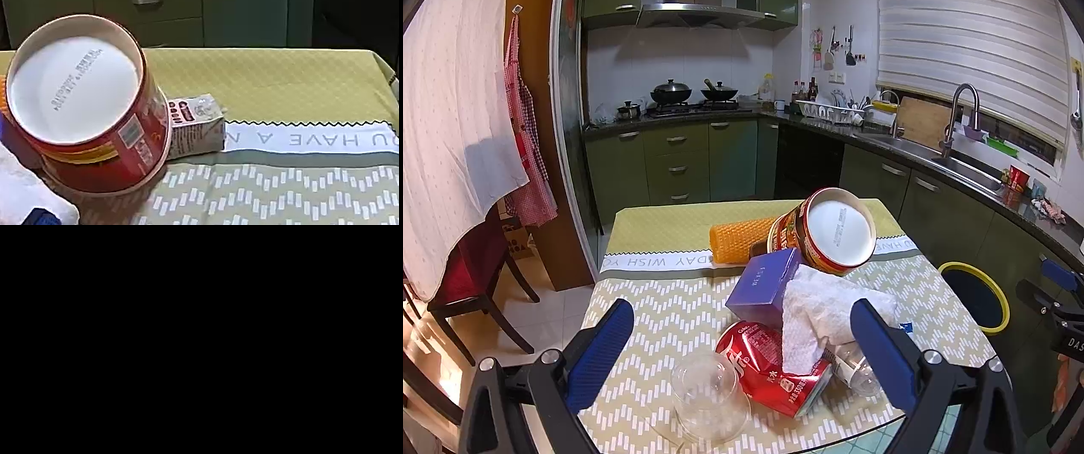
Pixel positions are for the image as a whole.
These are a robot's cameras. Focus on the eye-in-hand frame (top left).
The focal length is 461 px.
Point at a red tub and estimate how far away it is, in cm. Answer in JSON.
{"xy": [88, 112], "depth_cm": 31.3}
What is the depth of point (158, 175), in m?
0.41
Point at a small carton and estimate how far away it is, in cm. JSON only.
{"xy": [196, 123], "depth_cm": 43.1}
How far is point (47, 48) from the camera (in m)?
0.33
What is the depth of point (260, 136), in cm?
46.4
